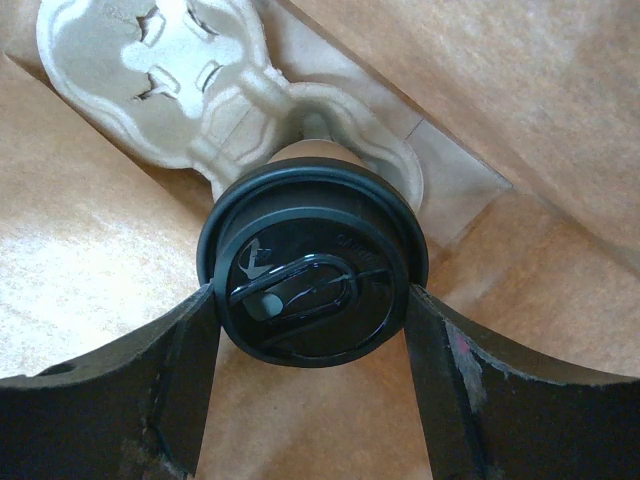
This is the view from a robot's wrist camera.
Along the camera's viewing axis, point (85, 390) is 0.061m out.
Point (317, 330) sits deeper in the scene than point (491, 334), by 0.048m.
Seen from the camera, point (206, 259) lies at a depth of 0.143m.
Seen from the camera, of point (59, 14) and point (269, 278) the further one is point (59, 14).
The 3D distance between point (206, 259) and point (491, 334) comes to 0.097m.
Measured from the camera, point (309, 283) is 0.135m away.
